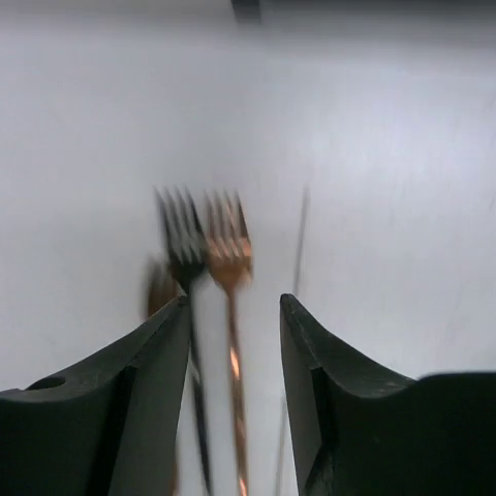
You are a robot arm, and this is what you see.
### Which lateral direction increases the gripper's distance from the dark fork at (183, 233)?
Right.

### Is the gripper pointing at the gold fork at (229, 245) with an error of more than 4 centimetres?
Yes.

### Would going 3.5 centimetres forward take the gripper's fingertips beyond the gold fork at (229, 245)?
No.

